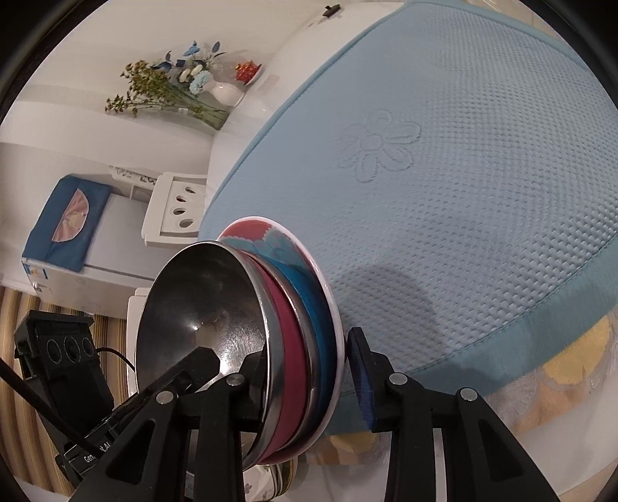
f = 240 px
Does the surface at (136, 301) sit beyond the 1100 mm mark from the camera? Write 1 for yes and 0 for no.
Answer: 0
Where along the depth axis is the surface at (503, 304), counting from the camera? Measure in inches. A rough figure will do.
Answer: 5 in
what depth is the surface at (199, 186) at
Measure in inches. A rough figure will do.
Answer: 31 in
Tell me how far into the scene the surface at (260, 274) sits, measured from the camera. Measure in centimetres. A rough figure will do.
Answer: 11 cm
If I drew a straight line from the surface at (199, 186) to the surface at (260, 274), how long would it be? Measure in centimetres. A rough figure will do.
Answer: 86 cm
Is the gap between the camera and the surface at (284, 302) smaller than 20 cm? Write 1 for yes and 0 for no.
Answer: 1
